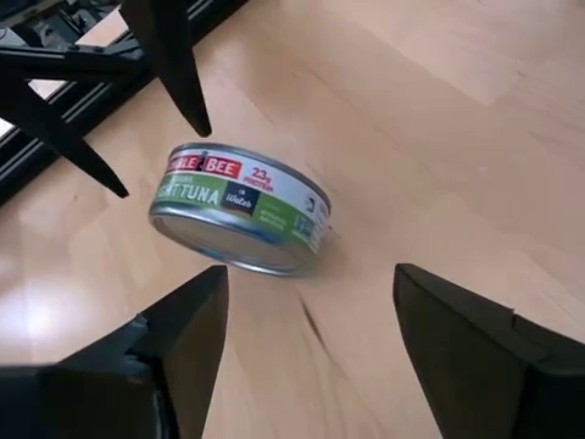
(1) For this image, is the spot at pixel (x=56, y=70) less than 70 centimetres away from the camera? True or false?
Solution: true
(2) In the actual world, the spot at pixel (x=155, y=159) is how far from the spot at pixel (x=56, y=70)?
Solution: 11.8 centimetres
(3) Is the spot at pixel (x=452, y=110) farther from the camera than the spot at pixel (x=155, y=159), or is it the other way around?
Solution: the spot at pixel (x=155, y=159)
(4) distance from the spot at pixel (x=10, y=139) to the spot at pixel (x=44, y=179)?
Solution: 6.0 centimetres
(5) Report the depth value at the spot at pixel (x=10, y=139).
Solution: 37.1 centimetres
